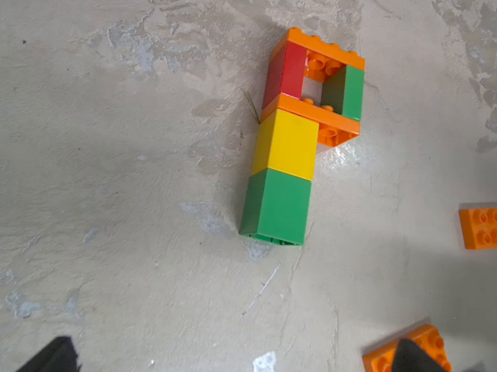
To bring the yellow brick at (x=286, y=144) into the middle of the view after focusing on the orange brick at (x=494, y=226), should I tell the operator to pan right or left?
left
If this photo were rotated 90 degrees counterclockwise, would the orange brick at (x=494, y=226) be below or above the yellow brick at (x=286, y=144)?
above
